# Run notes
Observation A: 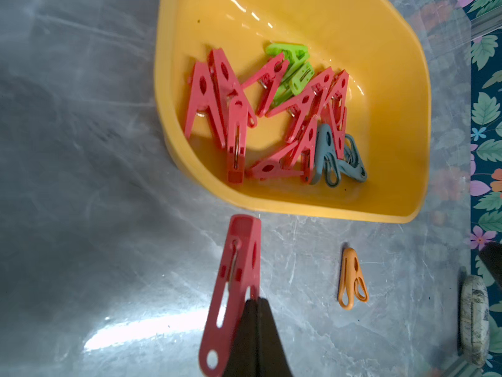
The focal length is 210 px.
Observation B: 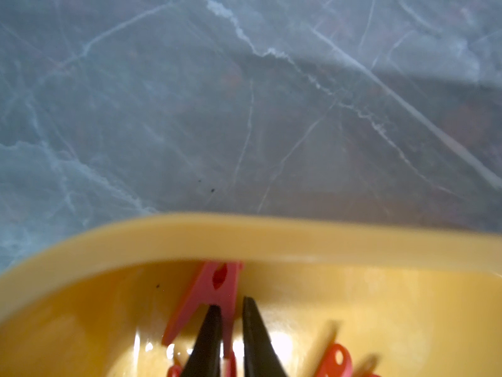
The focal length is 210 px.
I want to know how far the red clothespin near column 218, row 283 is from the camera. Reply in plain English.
The camera sees the red clothespin near column 218, row 283 at a depth of 3.6 inches.
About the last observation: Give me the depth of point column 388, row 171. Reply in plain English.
The z-distance from the camera to point column 388, row 171 is 4.3 inches.
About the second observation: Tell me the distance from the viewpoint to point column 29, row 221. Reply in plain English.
The estimated depth of point column 29, row 221 from the camera is 3.3 inches.
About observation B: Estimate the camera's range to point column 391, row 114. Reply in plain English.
The image puts point column 391, row 114 at a depth of 4.2 inches.
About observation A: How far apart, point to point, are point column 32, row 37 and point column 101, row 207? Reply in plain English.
The distance separating point column 32, row 37 and point column 101, row 207 is roughly 3.5 inches.
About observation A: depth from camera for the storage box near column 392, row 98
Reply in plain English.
The storage box near column 392, row 98 lies at roughly 8.8 inches from the camera.
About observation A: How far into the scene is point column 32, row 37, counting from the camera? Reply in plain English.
Measured from the camera, point column 32, row 37 is 4.5 inches away.
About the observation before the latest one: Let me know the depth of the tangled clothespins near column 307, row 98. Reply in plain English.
The tangled clothespins near column 307, row 98 have a depth from the camera of 7.4 inches.
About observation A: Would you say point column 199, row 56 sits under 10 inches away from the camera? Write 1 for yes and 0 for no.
1
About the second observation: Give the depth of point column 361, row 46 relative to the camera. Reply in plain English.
The camera sees point column 361, row 46 at a depth of 4.1 inches.
